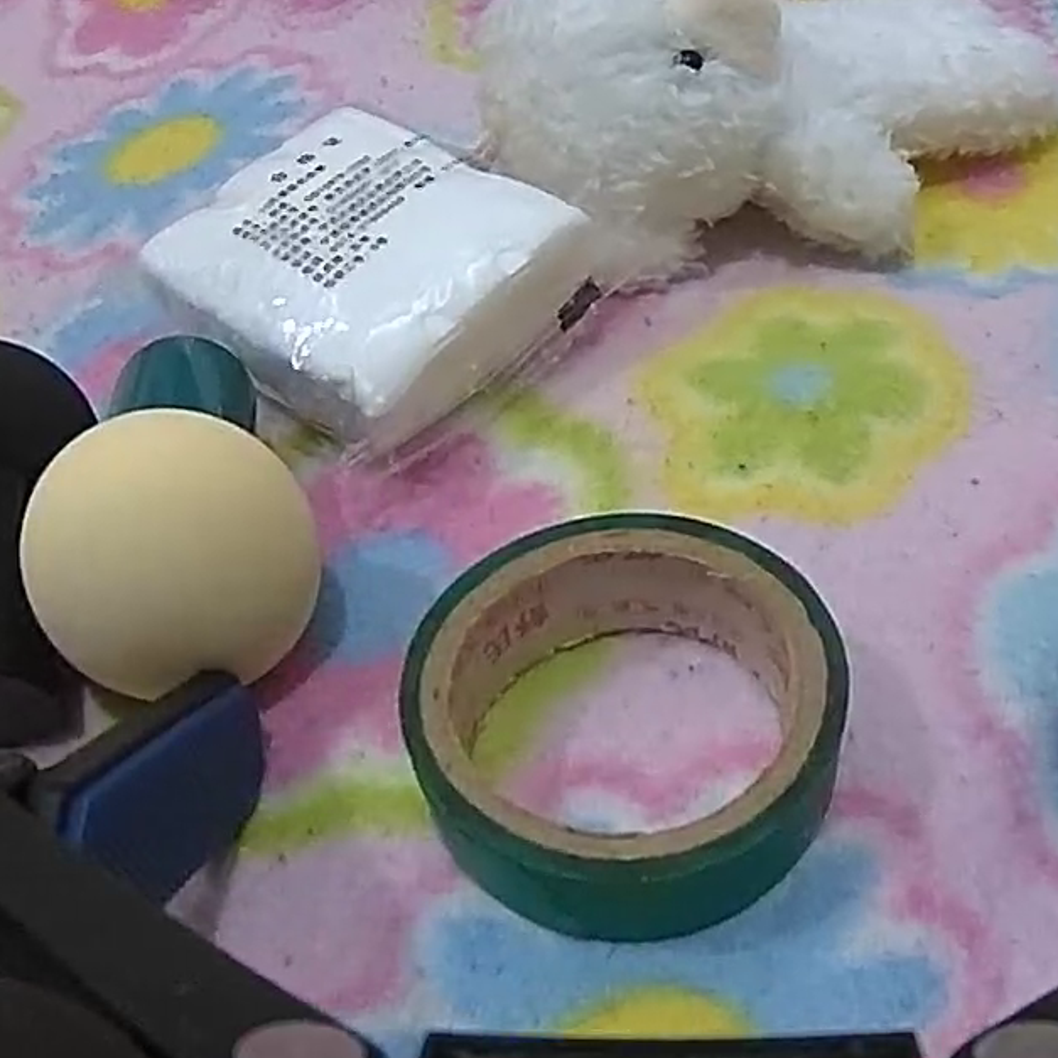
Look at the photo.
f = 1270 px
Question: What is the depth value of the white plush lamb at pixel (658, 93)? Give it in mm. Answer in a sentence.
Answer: Seen from the camera, the white plush lamb at pixel (658, 93) lies at a depth of 199 mm.

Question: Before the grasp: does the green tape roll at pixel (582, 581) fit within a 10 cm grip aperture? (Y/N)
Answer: Y.

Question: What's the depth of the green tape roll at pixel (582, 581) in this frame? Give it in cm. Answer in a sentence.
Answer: The green tape roll at pixel (582, 581) sits 14.7 cm from the camera.

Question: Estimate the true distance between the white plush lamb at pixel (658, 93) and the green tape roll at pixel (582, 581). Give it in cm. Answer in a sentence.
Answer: A string stretched from the white plush lamb at pixel (658, 93) to the green tape roll at pixel (582, 581) would measure 8.8 cm.

